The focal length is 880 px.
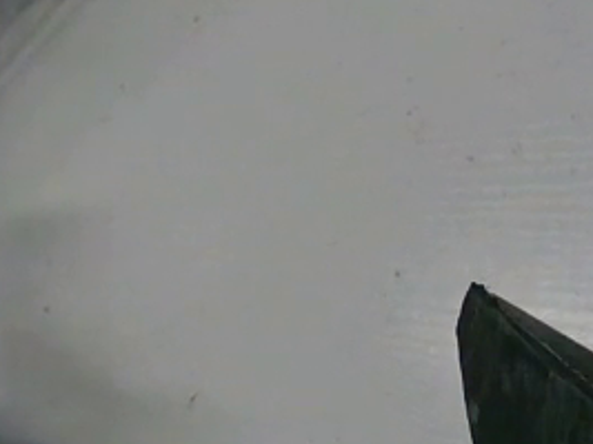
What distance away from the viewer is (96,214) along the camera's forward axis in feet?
1.374

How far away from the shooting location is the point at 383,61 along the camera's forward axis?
1.009 feet

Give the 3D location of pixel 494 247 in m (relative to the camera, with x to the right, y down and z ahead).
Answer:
(0.056, 0.007, 0.252)

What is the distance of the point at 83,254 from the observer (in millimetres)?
416

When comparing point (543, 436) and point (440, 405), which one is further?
point (440, 405)

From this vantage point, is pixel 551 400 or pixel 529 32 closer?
pixel 551 400

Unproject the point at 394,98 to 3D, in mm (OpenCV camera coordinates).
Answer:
(33, -42, 298)

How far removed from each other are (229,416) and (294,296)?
49 millimetres

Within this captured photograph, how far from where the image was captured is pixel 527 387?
11.8cm

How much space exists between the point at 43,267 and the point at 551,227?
0.926 feet

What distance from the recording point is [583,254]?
0.232 m

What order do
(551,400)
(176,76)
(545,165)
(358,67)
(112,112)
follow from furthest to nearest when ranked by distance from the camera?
(112,112) > (176,76) > (358,67) > (545,165) > (551,400)

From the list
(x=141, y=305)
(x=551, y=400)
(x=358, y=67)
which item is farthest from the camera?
(x=141, y=305)

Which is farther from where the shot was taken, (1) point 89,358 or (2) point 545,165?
(1) point 89,358

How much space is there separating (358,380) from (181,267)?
0.111 metres

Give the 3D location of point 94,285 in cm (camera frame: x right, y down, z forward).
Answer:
(-9.4, 2.9, 40.1)

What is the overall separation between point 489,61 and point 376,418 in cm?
11.5

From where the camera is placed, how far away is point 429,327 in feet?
0.852

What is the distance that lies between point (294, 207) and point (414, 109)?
0.058 metres

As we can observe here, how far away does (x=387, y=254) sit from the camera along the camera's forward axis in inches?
11.02

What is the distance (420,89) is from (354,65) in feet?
0.118

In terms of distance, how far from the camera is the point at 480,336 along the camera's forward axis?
0.142m

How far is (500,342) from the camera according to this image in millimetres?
130
